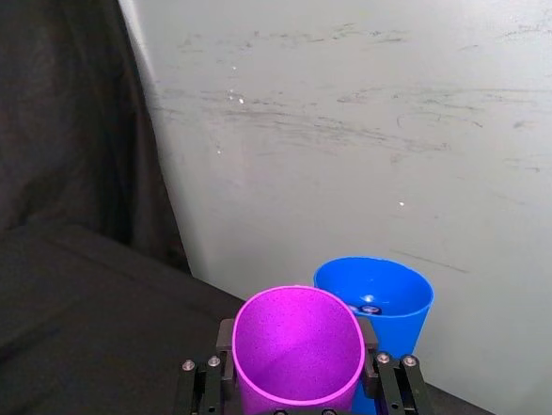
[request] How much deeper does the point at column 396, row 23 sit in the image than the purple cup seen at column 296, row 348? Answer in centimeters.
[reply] 31.0
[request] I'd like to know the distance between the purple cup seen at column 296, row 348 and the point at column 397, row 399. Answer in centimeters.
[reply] 5.5
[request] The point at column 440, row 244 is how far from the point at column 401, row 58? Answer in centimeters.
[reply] 27.8
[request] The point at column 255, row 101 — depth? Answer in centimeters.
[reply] 68.0
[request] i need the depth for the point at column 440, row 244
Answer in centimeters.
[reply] 56.9
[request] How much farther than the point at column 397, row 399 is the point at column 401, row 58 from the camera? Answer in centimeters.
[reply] 36.9
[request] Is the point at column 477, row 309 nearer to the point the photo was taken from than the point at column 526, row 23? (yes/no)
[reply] no
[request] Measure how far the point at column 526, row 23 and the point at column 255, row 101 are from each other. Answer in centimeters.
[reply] 41.4
